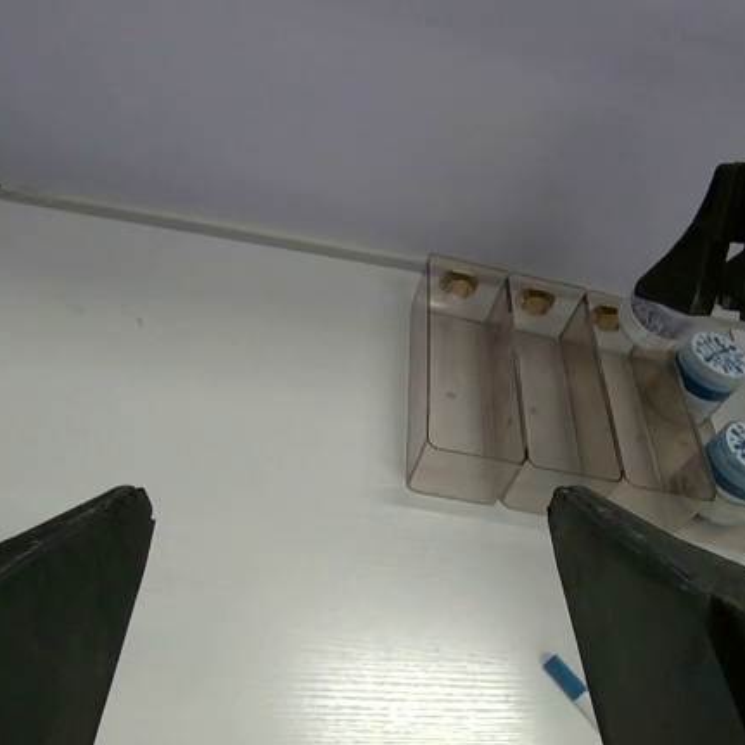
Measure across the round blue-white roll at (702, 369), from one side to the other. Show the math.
Physical span: about 6.1 cm
Opposite edges: (681, 348), (729, 396)
Apparent span = sqrt((729 - 681)^2 + (396 - 348)^2) = 68 px
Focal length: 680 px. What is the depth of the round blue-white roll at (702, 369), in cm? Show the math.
Depth = focal length * physical span / apparent span = 680 * 6.1 / 68 = 61.0 cm
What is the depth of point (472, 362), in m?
0.65
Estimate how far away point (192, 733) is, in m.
0.39
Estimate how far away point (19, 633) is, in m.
0.10
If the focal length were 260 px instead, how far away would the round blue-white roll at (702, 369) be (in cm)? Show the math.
Depth = focal length * physical span / apparent span = 260 * 6.1 / 68 = 23.3 cm
